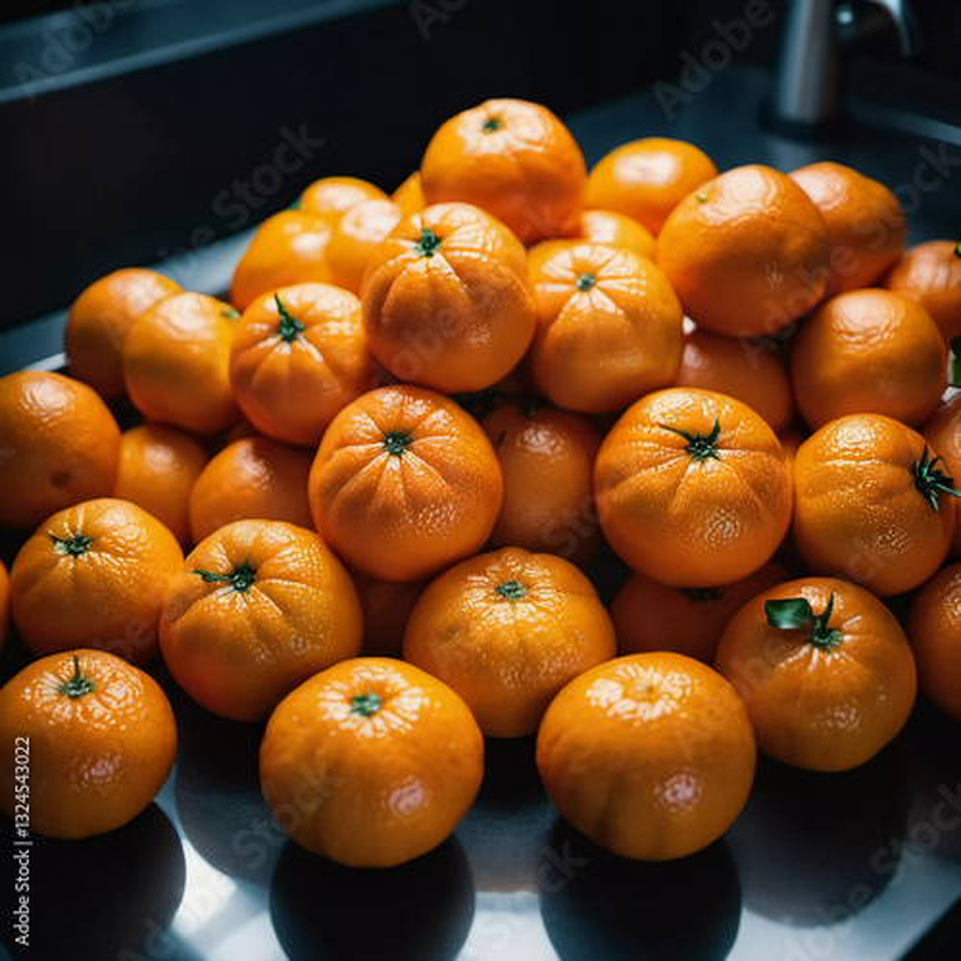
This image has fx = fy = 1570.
[INFO] the green stem nub seen at (x=804, y=621)–the orange seen at (x=371, y=762) distance: 14.9 cm
[INFO] longest extent of the green stem nub seen at (x=804, y=621): 2.7 cm
[INFO] the orange seen at (x=371, y=762)_width: 6.9 cm
[INFO] the green stem nub seen at (x=804, y=621) aperture needed: 1.5 cm
